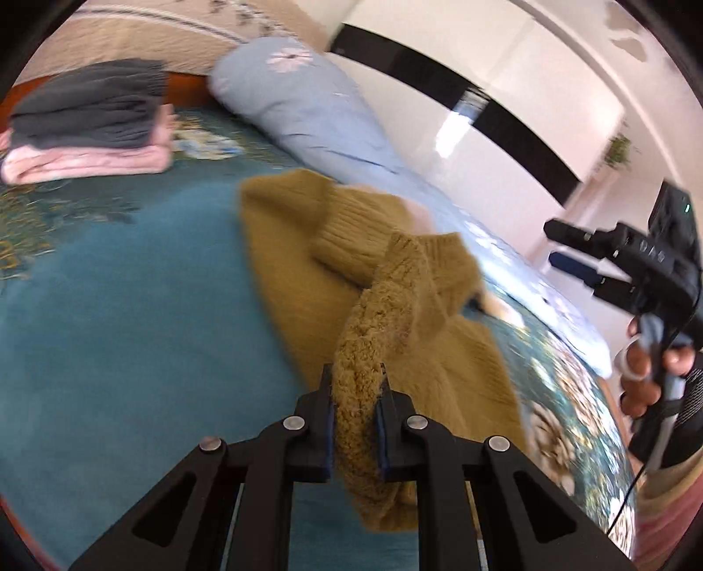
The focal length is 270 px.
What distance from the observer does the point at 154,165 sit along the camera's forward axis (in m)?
0.288

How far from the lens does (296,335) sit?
210 mm

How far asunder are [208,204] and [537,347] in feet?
2.381

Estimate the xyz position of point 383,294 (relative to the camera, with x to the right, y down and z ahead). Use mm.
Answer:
(16, -4, 130)

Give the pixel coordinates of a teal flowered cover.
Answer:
[110, 285]

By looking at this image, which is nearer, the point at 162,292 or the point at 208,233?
the point at 162,292

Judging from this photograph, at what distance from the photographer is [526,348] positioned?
0.490 meters

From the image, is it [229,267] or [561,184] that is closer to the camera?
[229,267]

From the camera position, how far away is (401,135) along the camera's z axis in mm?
1568

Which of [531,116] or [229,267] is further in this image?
[531,116]

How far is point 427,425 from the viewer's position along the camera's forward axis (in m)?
0.074

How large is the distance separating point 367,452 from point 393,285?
7.9cm

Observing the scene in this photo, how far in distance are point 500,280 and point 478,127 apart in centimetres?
141.0

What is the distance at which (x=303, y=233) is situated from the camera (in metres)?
0.269

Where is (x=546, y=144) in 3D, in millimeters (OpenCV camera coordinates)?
(1412, -1132, 1298)

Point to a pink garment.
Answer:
(84, 164)

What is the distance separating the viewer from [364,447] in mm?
88

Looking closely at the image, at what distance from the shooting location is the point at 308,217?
0.864ft

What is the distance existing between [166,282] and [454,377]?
300 mm

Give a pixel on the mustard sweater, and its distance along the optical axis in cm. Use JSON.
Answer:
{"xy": [308, 272], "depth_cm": 25.1}
